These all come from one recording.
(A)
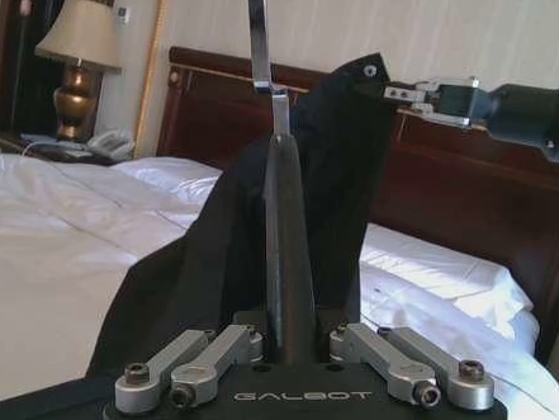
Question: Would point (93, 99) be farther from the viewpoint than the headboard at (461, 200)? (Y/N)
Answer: Y

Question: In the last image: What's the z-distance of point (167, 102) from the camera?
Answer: 2.48 metres

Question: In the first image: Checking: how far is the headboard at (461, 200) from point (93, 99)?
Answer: 1.95 metres

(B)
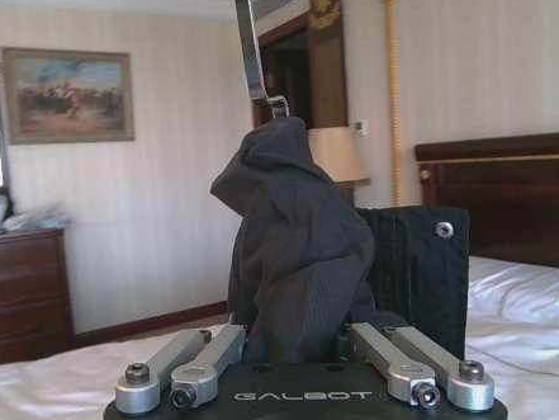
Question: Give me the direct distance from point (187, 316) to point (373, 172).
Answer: 1.88 metres

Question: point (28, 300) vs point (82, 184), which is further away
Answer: point (82, 184)

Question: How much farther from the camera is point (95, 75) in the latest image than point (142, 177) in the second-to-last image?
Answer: 1.31 metres

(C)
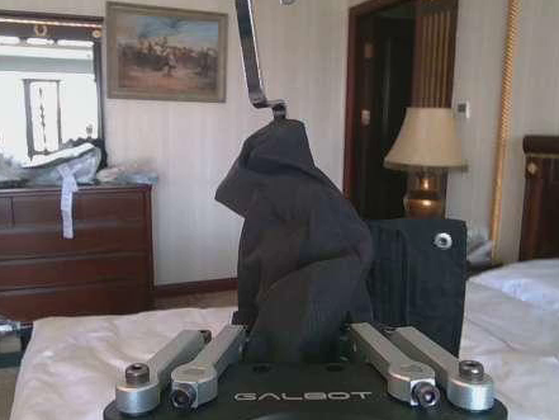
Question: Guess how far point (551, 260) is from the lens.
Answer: 2.13 metres

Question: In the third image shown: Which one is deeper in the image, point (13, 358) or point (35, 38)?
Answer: point (35, 38)

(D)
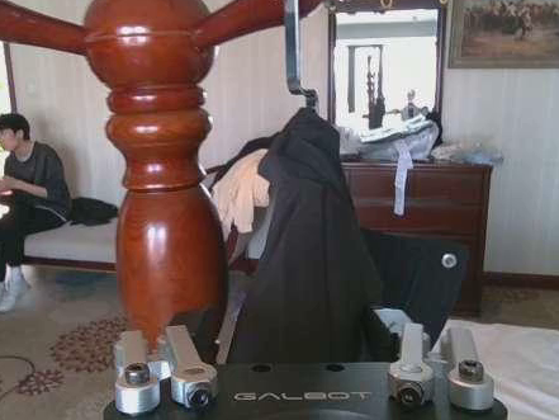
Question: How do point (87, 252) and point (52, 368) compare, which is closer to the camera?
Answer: point (52, 368)

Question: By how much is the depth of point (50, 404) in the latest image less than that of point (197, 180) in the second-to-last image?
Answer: 1.47 metres

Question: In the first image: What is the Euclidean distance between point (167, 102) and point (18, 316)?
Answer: 1.83 metres

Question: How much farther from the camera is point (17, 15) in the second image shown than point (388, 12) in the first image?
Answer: 1.15 metres

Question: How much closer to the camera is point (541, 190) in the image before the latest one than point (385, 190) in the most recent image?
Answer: 0.63 metres

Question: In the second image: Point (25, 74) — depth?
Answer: 3.15 metres

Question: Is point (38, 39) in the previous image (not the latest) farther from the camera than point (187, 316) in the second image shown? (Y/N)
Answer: N

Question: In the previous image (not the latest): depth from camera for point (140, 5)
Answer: 3.24 metres

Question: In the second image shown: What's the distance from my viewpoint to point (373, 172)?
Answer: 2.89 metres

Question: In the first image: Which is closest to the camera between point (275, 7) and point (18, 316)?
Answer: point (18, 316)

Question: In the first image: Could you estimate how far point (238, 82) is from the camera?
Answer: 2.28 metres

